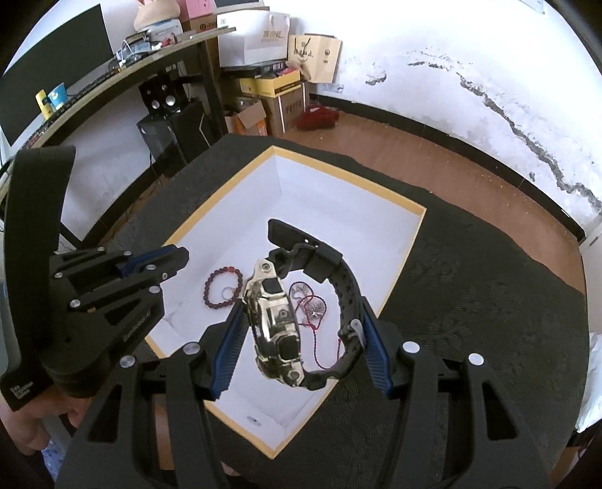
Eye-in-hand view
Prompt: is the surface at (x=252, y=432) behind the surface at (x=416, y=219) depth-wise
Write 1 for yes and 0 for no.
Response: 0

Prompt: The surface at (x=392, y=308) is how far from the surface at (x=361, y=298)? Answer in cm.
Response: 22.1 centimeters

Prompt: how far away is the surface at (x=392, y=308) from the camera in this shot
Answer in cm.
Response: 29.5 centimeters

